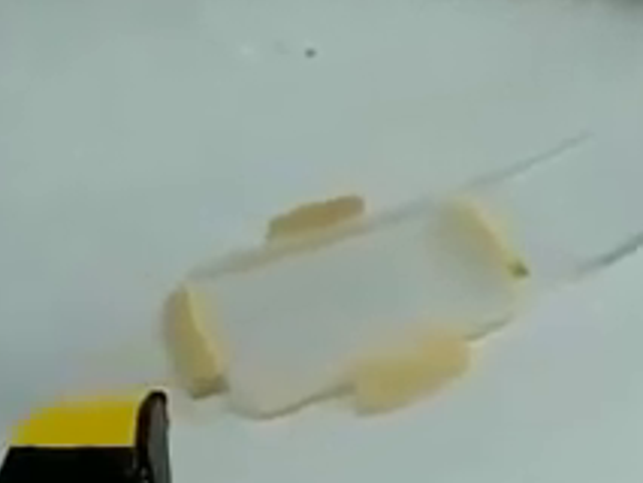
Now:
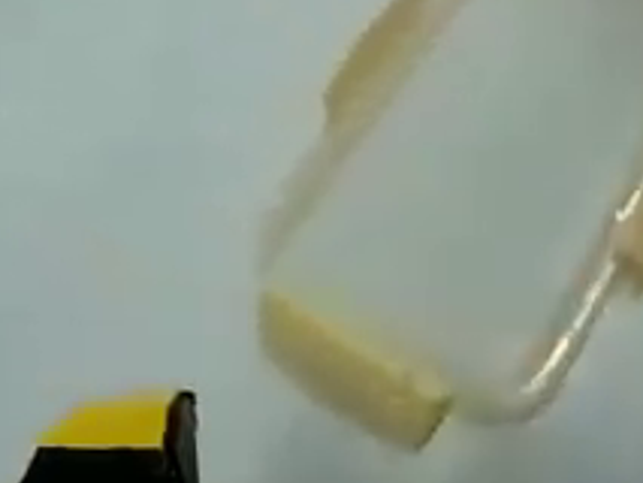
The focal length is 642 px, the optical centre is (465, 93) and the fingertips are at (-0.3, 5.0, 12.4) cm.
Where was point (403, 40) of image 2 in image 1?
[326, 226]
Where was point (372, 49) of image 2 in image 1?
[305, 218]
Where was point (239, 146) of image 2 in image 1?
[216, 223]
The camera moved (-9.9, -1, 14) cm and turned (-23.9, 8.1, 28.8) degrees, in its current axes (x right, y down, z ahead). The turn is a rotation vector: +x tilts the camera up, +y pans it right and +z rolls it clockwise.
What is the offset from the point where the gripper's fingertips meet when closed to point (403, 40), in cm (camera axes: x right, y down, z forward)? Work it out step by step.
Same point in image 1: (326, 226)
Lens distortion: small
Corrected for the turn = (326, 226) rotated by (23.9, -8.1, -28.8) degrees = (251, 40)
Shift in x = 251 - 403 = -152 px
Pixels from centre = 251 - 465 = -214 px
Depth = (focal length * move right - pixels from centre * move ahead) / shift = (642 * (-9.9) - (-214) * 14) / (-152) = (-6355.8 - (-2996)) / (-152) = -3359.8 / (-152) = 22.1 cm
Right of the camera = (x - centre x) * depth / focal length = (403 - 465) * 22.1 / 642 = -2.1 cm
Down from the camera = (y - centre y) * depth / focal length = (40 - 93) * 22.1 / 642 = -1.8 cm
Offset = (right, down, depth) - fingertips = (-2.1, -1.8, 22.1) - (-0.3, 5.0, 12.4) = (-1.8, -6.8, 9.7) cm
If I closed now, would that point be between the fingertips? no
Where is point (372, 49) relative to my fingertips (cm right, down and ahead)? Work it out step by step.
Same point in image 1: (305, 218)
Lens distortion: small
Corrected for the turn = (305, 218) rotated by (23.9, -8.1, -28.8) degrees = (227, 44)
Shift in x = 227 - 372 = -145 px
Pixels from centre = 227 - 465 = -238 px
Depth = (focal length * move right - pixels from centre * move ahead) / shift = (642 * (-9.9) - (-238) * 14) / (-145) = (-6355.8 - (-3332)) / (-145) = -3023.8 / (-145) = 20.9 cm
Right of the camera = (x - centre x) * depth / focal length = (372 - 465) * 20.9 / 642 = -3.0 cm
Down from the camera = (y - centre y) * depth / focal length = (49 - 93) * 20.9 / 642 = -1.4 cm
Offset = (right, down, depth) - fingertips = (-3.0, -1.4, 20.9) - (-0.3, 5.0, 12.4) = (-2.7, -6.4, 8.5) cm
If I closed now, would that point be between the fingertips? no
